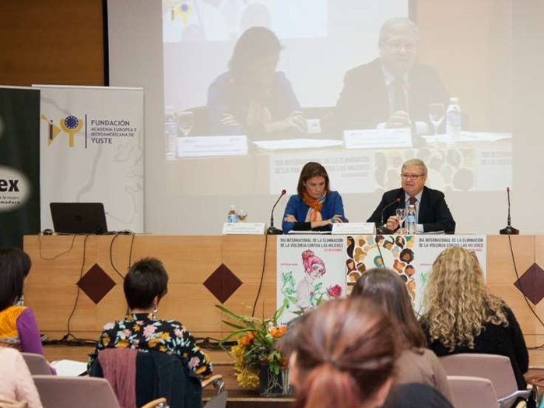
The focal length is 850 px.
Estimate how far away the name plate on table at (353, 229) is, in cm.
567.2
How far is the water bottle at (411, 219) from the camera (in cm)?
571.1
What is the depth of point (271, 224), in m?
5.852
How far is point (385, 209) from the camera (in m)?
6.016
